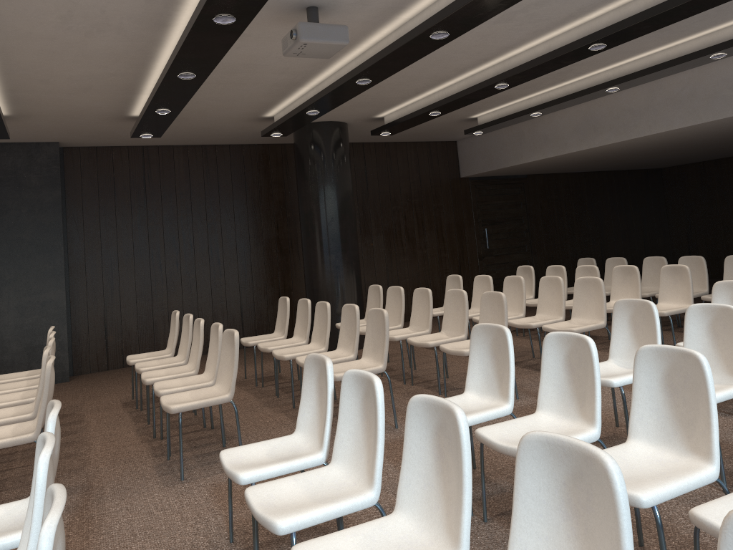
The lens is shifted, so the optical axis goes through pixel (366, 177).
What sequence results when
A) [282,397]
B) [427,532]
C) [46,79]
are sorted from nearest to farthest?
1. [427,532]
2. [46,79]
3. [282,397]

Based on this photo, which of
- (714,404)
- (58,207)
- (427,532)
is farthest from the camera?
(58,207)

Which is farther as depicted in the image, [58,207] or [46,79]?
[58,207]

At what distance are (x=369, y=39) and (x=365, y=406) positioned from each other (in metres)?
3.36

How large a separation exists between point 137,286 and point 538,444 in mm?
8225

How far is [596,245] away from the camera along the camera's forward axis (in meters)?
13.0

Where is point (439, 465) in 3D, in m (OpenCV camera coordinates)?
(0.25, 1.00, 2.18)

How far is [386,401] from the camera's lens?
224 inches

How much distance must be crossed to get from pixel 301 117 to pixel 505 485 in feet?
15.0

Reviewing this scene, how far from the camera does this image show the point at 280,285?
9937 millimetres

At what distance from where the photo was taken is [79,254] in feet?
28.7

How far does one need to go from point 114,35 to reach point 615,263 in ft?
23.9

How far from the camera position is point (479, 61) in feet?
20.8

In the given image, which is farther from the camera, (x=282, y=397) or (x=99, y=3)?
(x=282, y=397)

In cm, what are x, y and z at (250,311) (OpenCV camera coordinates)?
(-178, 205, 968)

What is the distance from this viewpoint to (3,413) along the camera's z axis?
15.0 ft

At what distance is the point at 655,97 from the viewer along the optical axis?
7.87 metres

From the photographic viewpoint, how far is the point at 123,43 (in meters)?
4.87

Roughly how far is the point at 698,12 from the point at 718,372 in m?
2.60

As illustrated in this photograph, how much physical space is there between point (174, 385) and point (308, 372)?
2150mm

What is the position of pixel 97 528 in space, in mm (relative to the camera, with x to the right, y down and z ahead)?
(-1509, 1969, 3523)

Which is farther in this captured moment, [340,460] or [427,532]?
[340,460]

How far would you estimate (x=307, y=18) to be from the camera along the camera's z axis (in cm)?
449
